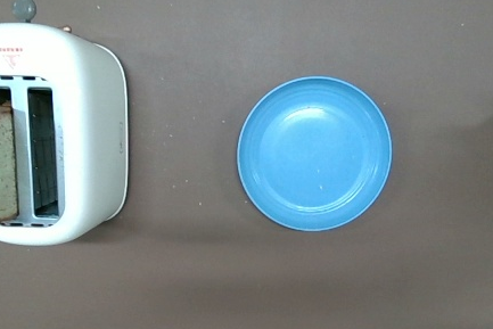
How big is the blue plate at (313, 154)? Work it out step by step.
Real span ~ 19.9 cm
Edges: (314, 76), (314, 230)
Apparent span = 230 - 76 = 154 px
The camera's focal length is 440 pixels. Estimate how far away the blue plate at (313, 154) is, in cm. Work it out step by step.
Distance = focal length * real span / apparent span = 440 * 19.9 / 154 = 56.9 cm
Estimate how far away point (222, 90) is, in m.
0.579
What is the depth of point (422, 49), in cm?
56.3
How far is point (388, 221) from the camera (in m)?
0.607
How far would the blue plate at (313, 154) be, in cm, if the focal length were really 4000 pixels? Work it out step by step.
Distance = focal length * real span / apparent span = 4000 * 19.9 / 154 = 516.9 cm
